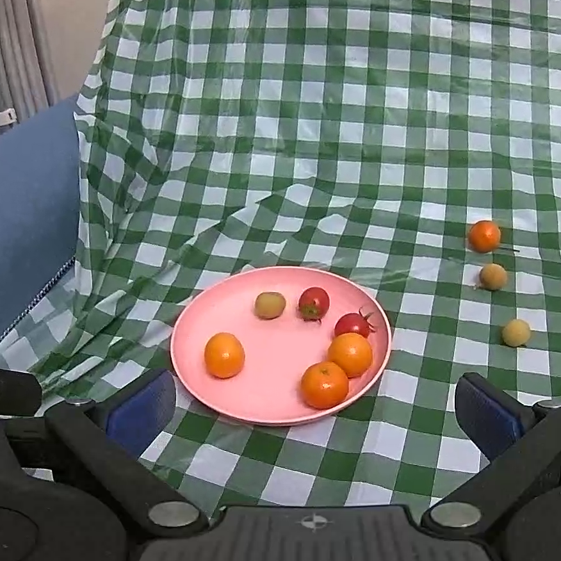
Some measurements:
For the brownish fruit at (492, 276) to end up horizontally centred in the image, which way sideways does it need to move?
left

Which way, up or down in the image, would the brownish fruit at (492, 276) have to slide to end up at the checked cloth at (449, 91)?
up

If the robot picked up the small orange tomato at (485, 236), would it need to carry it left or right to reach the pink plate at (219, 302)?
left

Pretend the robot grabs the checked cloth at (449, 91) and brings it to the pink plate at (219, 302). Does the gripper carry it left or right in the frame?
left

